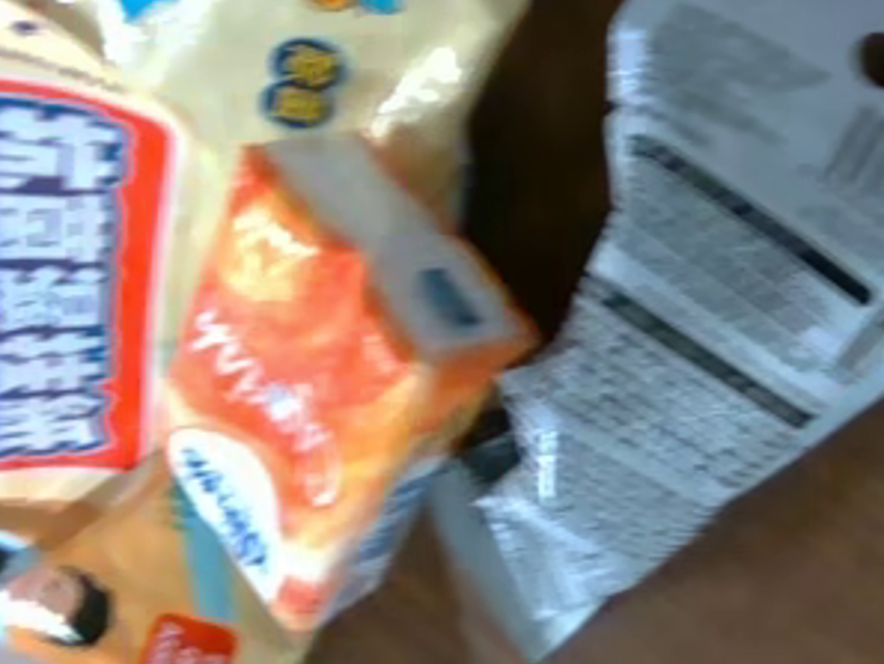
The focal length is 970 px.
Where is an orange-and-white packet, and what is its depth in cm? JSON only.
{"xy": [355, 332], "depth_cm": 14.2}
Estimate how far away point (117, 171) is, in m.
0.170
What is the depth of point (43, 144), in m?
0.162
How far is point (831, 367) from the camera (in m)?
0.152
